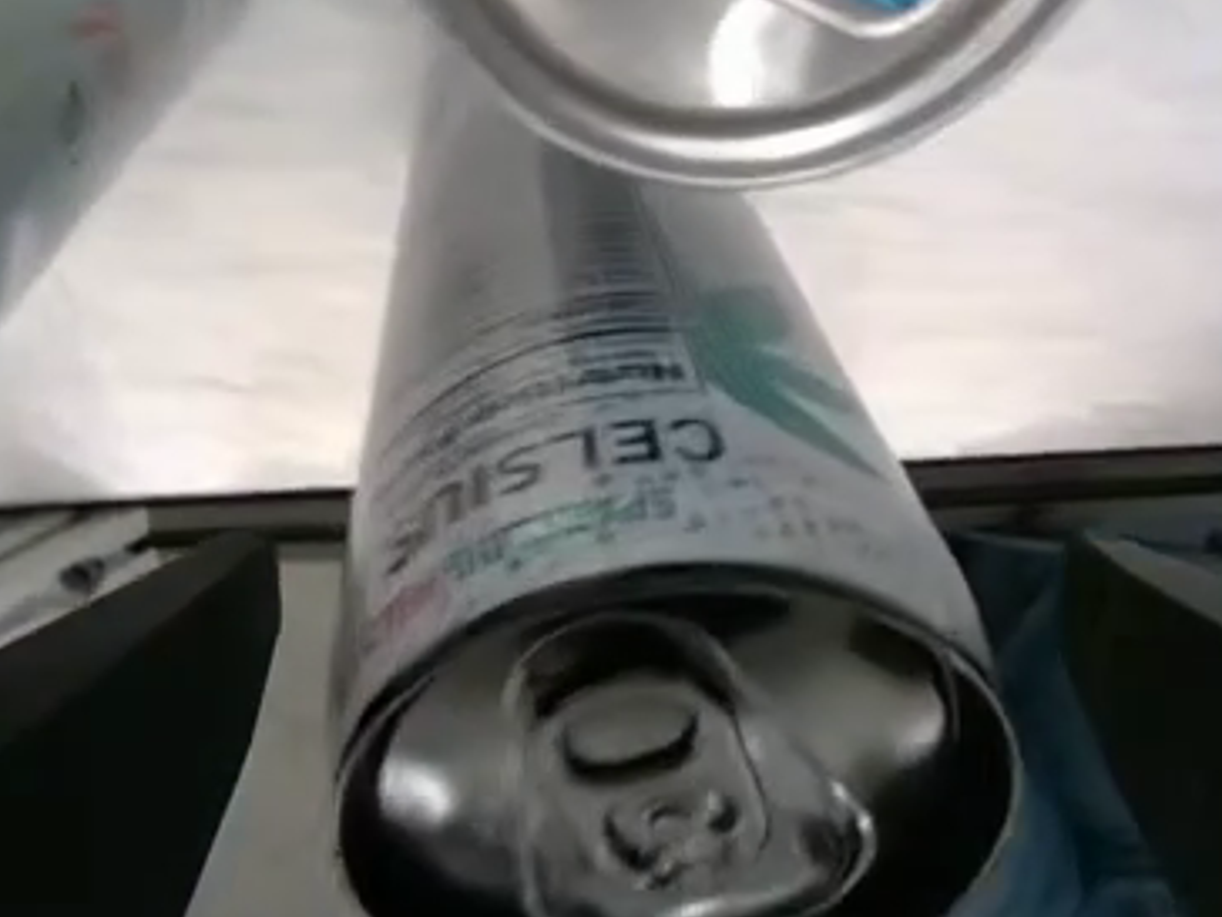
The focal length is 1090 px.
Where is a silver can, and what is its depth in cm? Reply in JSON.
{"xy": [679, 760], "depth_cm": 8.2}
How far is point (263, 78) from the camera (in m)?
0.207
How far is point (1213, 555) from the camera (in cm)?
25.7
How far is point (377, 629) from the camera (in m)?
0.081
